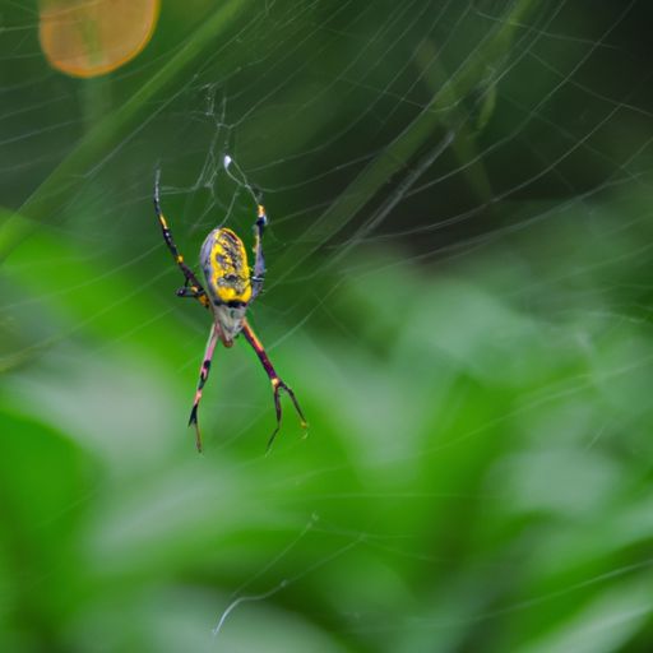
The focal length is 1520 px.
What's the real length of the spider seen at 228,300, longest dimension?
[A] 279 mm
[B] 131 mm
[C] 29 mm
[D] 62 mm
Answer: D
